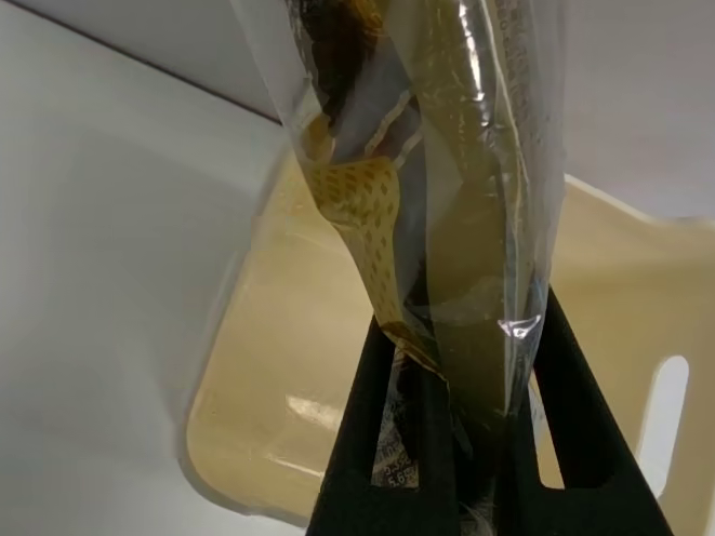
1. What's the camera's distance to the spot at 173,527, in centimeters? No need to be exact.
24 centimeters
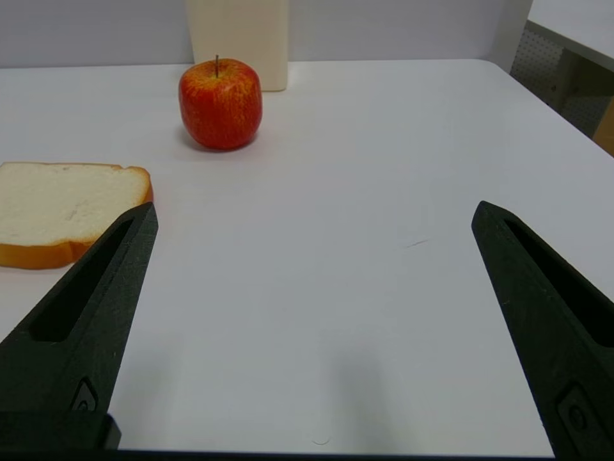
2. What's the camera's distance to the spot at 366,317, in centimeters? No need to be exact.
24 centimeters
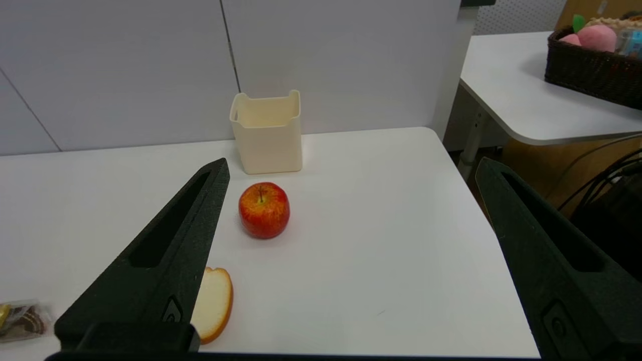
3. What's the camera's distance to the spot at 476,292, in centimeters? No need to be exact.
43 centimeters
